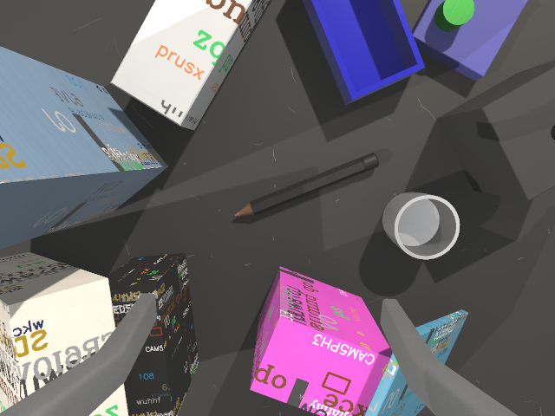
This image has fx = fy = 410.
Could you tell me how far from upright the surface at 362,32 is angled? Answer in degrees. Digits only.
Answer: 90
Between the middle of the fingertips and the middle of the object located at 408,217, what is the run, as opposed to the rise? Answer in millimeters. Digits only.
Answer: 95
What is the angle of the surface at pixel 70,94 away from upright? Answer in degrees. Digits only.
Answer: 0
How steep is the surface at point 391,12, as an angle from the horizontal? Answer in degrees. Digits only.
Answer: 90
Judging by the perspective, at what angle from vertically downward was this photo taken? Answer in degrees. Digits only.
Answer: 7
